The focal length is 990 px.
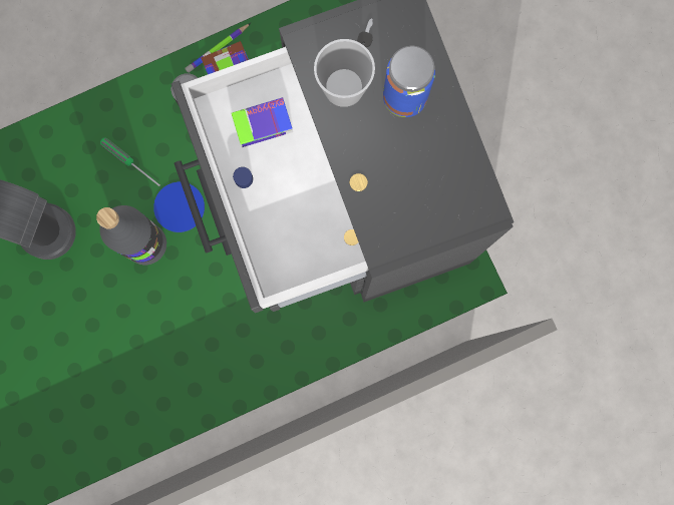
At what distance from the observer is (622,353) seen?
8.554 feet

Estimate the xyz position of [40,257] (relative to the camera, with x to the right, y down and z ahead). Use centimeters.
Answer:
(-52.1, 0.8, 172.9)

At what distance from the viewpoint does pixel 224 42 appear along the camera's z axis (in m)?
1.799

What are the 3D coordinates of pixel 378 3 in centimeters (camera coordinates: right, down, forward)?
(5.7, -34.3, 136.2)

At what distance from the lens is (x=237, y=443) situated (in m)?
2.580

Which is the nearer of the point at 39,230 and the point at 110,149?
the point at 39,230

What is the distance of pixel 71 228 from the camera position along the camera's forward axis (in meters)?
1.736

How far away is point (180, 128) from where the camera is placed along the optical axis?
179.0cm

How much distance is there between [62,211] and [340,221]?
0.590 metres

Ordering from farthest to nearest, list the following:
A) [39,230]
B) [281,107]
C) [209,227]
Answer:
[209,227] → [39,230] → [281,107]

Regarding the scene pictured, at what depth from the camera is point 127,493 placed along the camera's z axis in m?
2.564

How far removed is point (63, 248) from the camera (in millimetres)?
1732

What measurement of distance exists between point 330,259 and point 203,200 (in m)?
0.446

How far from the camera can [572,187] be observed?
8.732 ft

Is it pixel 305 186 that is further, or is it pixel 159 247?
pixel 159 247

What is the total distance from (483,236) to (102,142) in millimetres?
783

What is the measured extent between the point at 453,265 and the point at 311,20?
1.630 ft
